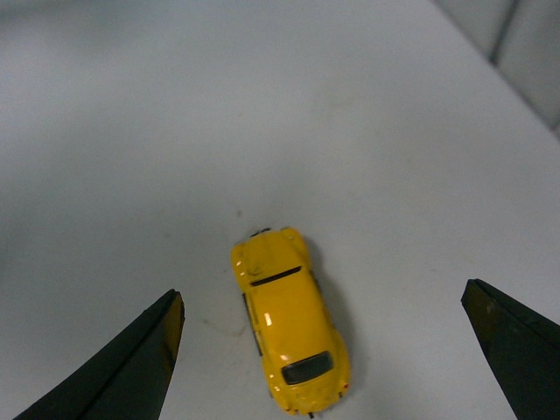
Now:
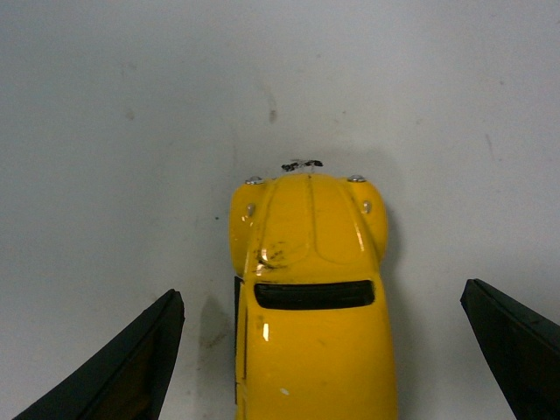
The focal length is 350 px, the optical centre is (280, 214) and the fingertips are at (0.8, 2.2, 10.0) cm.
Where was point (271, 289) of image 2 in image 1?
[257, 281]
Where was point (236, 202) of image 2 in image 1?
[233, 254]
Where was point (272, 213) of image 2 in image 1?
[250, 252]
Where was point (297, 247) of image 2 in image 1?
[264, 262]
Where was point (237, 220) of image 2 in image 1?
[235, 264]
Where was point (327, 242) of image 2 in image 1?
[277, 256]
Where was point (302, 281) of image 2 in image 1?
[270, 275]
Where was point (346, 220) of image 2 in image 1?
[283, 245]
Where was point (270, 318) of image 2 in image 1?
[259, 288]
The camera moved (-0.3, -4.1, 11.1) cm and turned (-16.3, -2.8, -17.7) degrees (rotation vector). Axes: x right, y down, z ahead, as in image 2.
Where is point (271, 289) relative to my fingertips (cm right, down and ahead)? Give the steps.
In image 1: (257, 281)
Lens distortion: small
Without the rotation = (257, 281) rotated by (16.3, 2.8, 17.7) degrees = (270, 175)
Shift in y = 175 - 289 = -114 px
Pixels from centre = 175 - 214 = -39 px
Depth = (focal length × move down - pixels from centre × move ahead) / shift = (350 × (-4.1) - (-39) × 11.1) / (-114) = (-1435 - (-432.9)) / (-114) = -1002.1 / (-114) = 8.8 cm
Right of the camera = (x - centre x) × depth / focal length = (271 - 280) × 8.8 / 350 = -0.2 cm
Down from the camera = (y - centre y) × depth / focal length = (289 - 214) × 8.8 / 350 = 1.9 cm
From the fingertips = (right, down, depth) - fingertips = (-0.2, 1.9, 8.8) - (0.8, 2.2, 10.0) = (-1.0, -0.3, -1.2) cm
Between the fingers? yes
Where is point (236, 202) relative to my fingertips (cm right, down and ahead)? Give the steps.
In image 1: (233, 254)
Lens distortion: small
Without the rotation = (233, 254) rotated by (16.3, 2.8, 17.7) degrees = (255, 141)
Shift in y = 141 - 202 = -61 px
Pixels from centre = 141 - 214 = -73 px
Depth = (focal length × move down - pixels from centre × move ahead) / shift = (350 × (-4.1) - (-73) × 11.1) / (-61) = (-1435 - (-810.3)) / (-61) = -624.7 / (-61) = 10.2 cm
Right of the camera = (x - centre x) × depth / focal length = (236 - 280) × 10.2 / 350 = -1.3 cm
Down from the camera = (y - centre y) × depth / focal length = (202 - 214) × 10.2 / 350 = -0.3 cm
From the fingertips = (right, down, depth) - fingertips = (-1.3, -0.3, 10.2) - (0.8, 2.2, 10.0) = (-2.1, -2.5, 0.2) cm
Between the fingers? no
